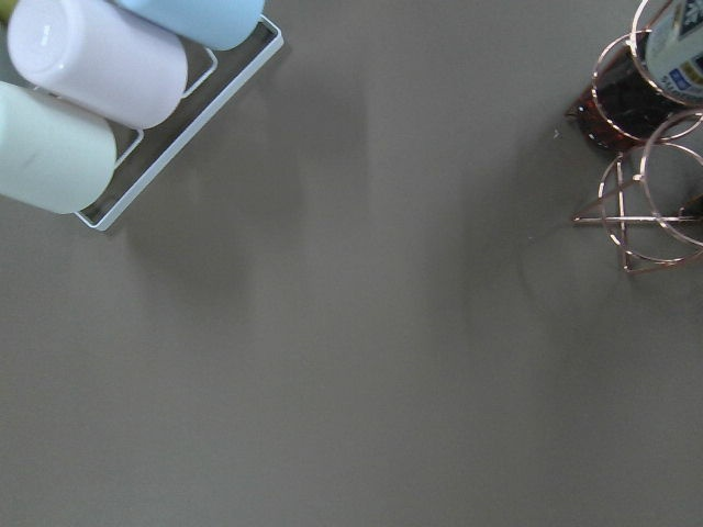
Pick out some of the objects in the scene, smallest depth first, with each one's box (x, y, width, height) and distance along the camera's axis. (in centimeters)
1. white cup: [8, 0, 180, 128]; 29.8 cm
2. white cup: [0, 82, 116, 132]; 30.8 cm
3. dark glass bottle: [573, 46, 112, 106]; 34.0 cm
4. white cup rack: [76, 16, 207, 216]; 43.7 cm

